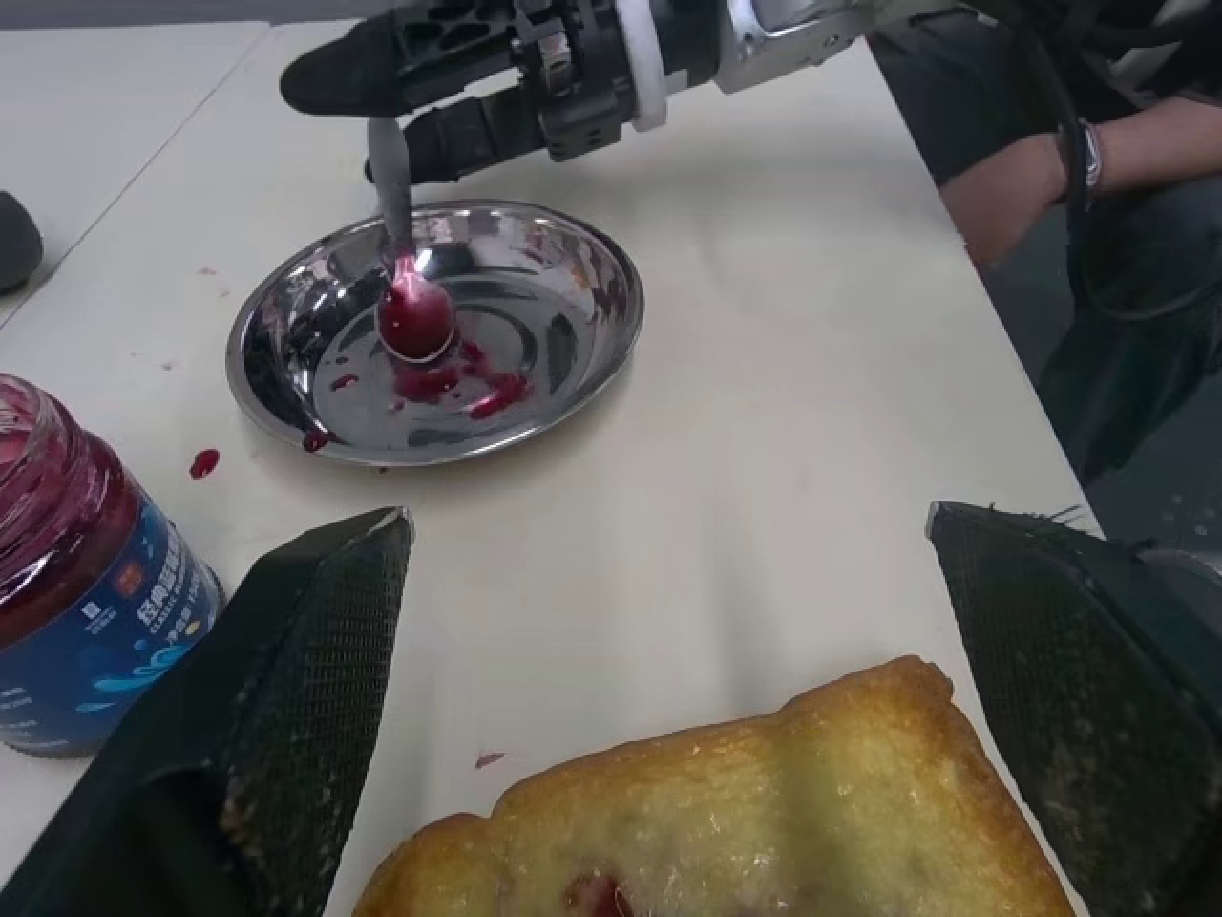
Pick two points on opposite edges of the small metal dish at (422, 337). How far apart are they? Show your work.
Actual size ≈ 13.8 cm
Opposite edges: (229, 384), (640, 285)
Size in the image = √((640 − 229)² + (384 − 285)²) = 423 px
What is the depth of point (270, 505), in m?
0.24
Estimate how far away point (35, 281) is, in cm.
33.3
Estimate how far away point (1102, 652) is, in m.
0.07
